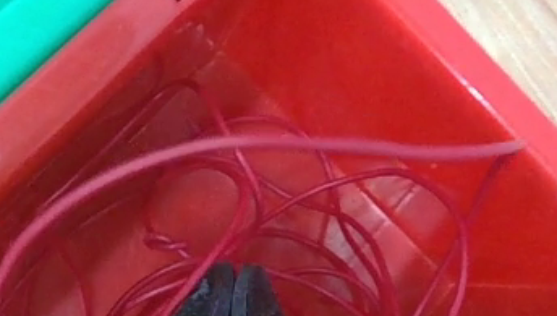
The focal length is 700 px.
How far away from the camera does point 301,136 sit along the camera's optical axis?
0.653 ft

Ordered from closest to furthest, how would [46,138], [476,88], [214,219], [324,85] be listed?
1. [46,138]
2. [476,88]
3. [324,85]
4. [214,219]

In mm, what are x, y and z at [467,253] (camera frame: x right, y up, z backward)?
(49, -25, -181)

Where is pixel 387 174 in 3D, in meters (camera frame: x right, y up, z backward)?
(0.031, -0.005, -0.200)

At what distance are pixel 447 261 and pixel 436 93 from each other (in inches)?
3.02

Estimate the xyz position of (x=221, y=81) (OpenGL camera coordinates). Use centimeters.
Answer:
(-1.6, 2.1, -19.8)

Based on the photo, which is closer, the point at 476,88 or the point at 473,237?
the point at 476,88

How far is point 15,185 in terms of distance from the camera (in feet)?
0.372

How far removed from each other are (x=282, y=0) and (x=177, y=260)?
0.251ft

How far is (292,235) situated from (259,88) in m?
0.043

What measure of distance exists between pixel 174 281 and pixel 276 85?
0.060m

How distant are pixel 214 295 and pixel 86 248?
76mm

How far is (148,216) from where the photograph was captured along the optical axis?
18.8 cm

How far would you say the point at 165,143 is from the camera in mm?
191

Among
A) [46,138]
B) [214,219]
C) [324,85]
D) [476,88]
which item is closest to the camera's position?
[46,138]

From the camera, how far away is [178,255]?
189 mm

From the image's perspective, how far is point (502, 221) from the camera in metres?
0.158

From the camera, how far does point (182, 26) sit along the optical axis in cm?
12.7

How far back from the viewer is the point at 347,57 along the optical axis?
153 mm

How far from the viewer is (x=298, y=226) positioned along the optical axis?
19.8cm

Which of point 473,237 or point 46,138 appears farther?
point 473,237

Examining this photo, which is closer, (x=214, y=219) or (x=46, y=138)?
(x=46, y=138)

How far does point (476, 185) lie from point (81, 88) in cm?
8.8
